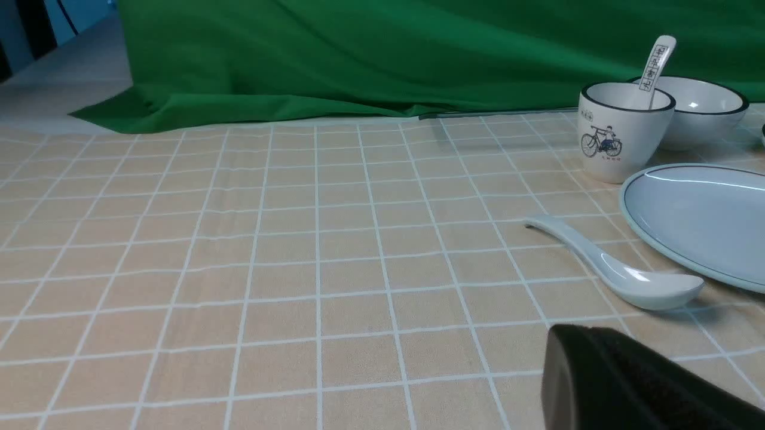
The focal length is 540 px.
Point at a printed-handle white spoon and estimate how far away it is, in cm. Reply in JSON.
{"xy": [657, 59], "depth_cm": 47.7}
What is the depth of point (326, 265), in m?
0.39
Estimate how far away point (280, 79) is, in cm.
61.4
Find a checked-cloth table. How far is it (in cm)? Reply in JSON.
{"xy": [238, 269], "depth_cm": 38.5}
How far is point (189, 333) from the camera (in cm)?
33.0
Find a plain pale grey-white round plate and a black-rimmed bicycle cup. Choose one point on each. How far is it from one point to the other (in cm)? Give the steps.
Plain pale grey-white round plate: pixel (700, 221), depth ≈ 42.8 cm
Black-rimmed bicycle cup: pixel (621, 140), depth ≈ 45.4 cm
Difference across the image ≈ 8.5 cm
Depth difference = 45.4 − 42.8 = 2.6 cm
Distance = √(difference across the image² + depth difference²) = √(8.5² + 2.6²) = 8.9 cm
